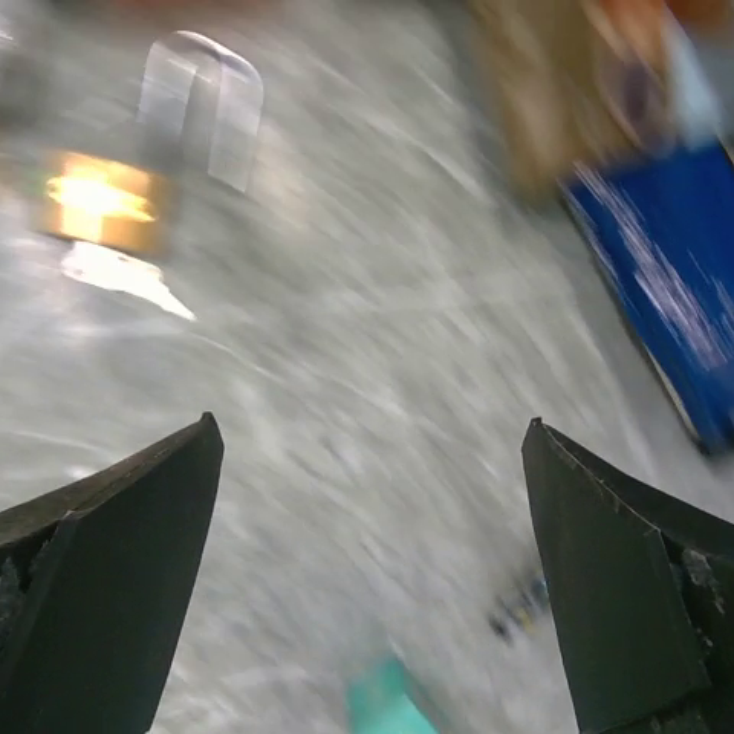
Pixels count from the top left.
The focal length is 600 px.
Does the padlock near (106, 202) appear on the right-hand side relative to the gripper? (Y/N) N.
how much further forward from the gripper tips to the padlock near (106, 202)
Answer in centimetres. 18.8
